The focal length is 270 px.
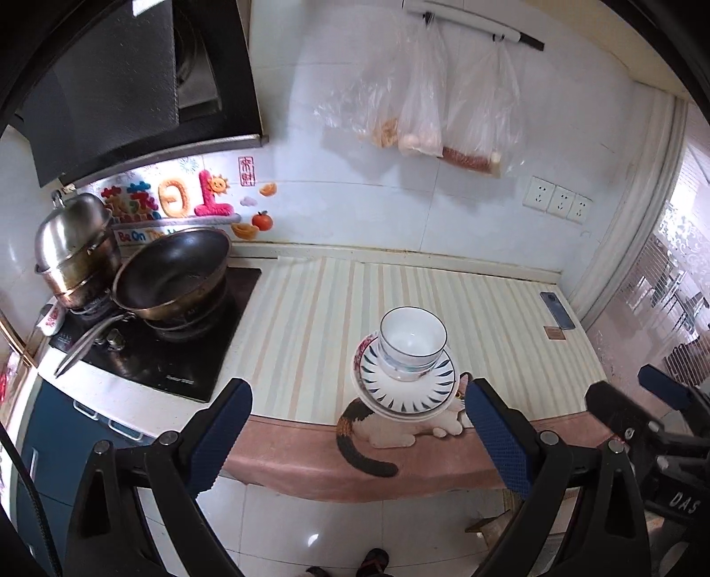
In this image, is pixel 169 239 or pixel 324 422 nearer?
pixel 324 422

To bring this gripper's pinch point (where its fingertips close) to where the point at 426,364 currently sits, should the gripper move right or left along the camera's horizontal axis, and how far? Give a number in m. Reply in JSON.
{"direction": "right", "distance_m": 0.109}

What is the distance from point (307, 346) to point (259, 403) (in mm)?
153

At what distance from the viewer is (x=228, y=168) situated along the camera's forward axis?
0.56 meters

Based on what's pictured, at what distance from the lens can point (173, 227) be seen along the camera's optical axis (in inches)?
26.76

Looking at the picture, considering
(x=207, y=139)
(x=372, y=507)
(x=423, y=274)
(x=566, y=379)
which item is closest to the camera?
(x=207, y=139)

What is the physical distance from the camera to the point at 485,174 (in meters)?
0.56

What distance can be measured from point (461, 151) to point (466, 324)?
394 mm

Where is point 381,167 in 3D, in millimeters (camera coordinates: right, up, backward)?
(56, 312, -572)

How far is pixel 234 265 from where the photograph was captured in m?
0.71

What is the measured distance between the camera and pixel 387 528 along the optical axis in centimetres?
81.7

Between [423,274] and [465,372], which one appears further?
[423,274]

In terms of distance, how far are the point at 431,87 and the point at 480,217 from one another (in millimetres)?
377

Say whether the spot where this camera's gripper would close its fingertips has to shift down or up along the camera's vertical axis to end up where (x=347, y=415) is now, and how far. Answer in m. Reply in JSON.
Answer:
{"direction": "down", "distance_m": 0.161}

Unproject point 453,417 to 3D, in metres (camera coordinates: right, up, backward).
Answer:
(0.178, -0.211, -0.447)

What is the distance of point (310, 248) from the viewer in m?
0.73

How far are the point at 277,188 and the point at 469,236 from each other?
0.53 meters

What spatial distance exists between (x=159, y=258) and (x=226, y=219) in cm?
22.1

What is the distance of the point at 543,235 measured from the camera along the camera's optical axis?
66.3 centimetres

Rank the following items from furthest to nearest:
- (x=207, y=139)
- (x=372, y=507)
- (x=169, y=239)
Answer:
(x=372, y=507) > (x=169, y=239) > (x=207, y=139)

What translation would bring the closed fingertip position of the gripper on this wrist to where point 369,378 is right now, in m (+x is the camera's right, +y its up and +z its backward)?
(0.023, -0.099, -0.338)

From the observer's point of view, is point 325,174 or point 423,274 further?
point 423,274

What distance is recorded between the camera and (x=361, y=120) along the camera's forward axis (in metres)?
0.43

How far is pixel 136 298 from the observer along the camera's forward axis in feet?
1.52

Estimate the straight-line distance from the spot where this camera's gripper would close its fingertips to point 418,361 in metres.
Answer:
0.29

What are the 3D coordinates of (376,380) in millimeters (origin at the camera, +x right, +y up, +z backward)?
(35, -138, -471)

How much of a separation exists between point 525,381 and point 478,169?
0.47 meters
